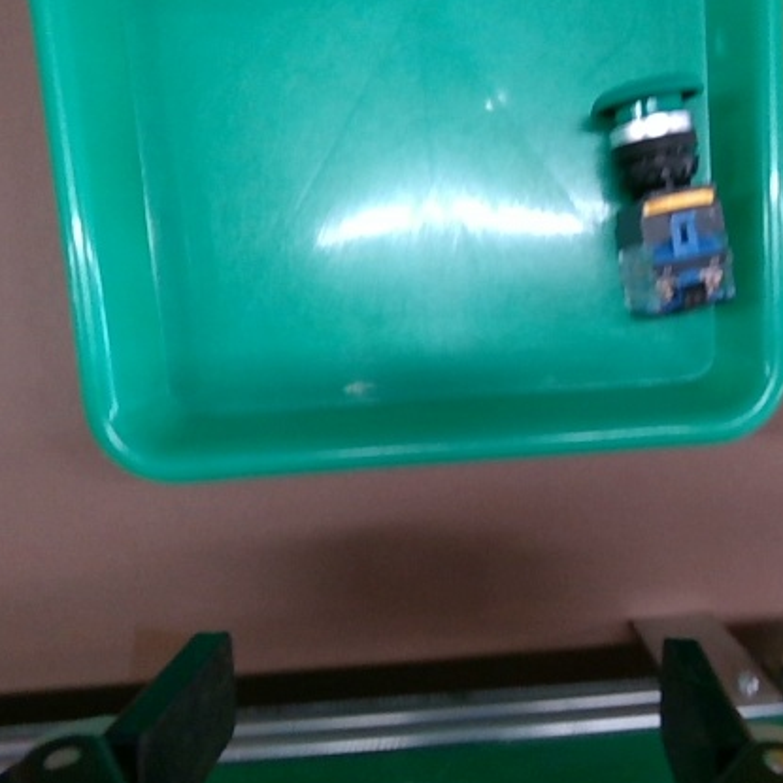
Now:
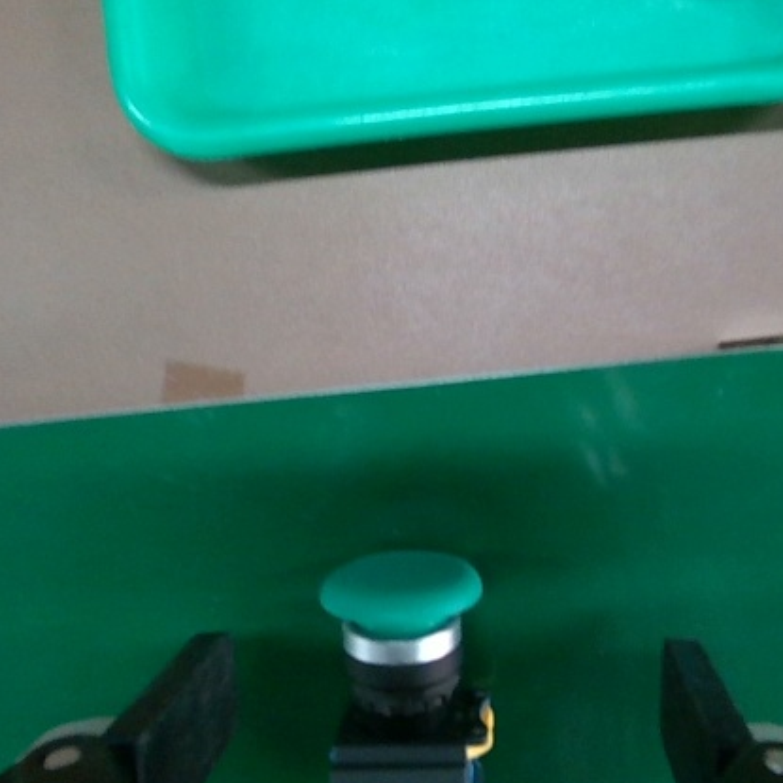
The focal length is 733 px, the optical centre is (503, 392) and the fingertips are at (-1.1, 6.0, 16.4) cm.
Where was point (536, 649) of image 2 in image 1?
out of view
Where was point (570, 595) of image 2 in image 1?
out of view
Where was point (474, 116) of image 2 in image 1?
[424, 455]
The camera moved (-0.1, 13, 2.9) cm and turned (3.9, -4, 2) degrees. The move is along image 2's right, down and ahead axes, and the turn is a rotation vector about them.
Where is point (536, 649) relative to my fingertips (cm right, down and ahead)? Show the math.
Match in image 1: out of view, so can't triangulate
Estimated depth ~ 19.4 cm
Right of the camera = (x - centre x) * depth / focal length = (536 - 503) * 19.4 / 733 = 0.9 cm
Down from the camera = (y - centre y) * depth / focal length = (649 - 392) * 19.4 / 733 = 6.8 cm
From the fingertips = (right, down, depth) - fingertips = (0.9, 6.8, 19.4) - (-1.1, 6.0, 16.4) = (2.0, 0.8, 3.0) cm
Would closing now pinch that exact spot? no
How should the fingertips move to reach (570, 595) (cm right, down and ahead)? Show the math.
Match in image 1: out of view, so can't triangulate
Estimated depth ~ 19.3 cm
Right of the camera = (x - centre x) * depth / focal length = (570 - 503) * 19.3 / 733 = 1.8 cm
Down from the camera = (y - centre y) * depth / focal length = (595 - 392) * 19.3 / 733 = 5.3 cm
From the fingertips = (right, down, depth) - fingertips = (1.8, 5.3, 19.3) - (-1.1, 6.0, 16.4) = (2.9, -0.7, 2.9) cm
Would closing now pinch that exact spot? no
